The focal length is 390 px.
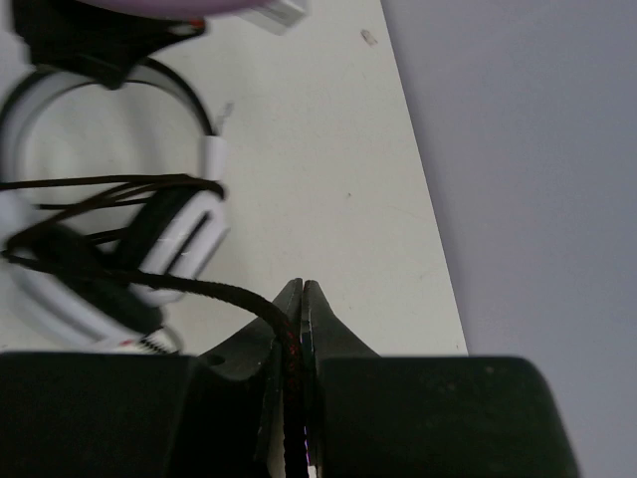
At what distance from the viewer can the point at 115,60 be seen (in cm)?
22.6

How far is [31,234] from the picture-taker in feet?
0.710

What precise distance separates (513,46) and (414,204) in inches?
9.66

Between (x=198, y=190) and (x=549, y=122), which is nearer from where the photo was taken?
(x=198, y=190)

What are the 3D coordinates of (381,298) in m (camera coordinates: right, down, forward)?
(0.087, 0.074, 0.541)

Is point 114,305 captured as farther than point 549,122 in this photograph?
No

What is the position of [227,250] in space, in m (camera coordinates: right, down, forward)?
(-0.100, 0.006, 0.428)

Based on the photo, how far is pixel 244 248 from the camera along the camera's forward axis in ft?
1.442

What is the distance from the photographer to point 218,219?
0.870 feet

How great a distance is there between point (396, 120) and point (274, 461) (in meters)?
0.603

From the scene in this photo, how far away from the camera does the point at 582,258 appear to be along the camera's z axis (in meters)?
0.481

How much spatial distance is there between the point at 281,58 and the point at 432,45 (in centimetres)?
25.3

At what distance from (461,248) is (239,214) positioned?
0.367 m

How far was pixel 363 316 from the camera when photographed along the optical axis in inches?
20.47

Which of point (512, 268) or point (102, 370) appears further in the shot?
point (512, 268)

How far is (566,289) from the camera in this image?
1.649 ft

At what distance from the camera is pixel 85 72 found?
23.0 cm

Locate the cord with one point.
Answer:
[214,291]
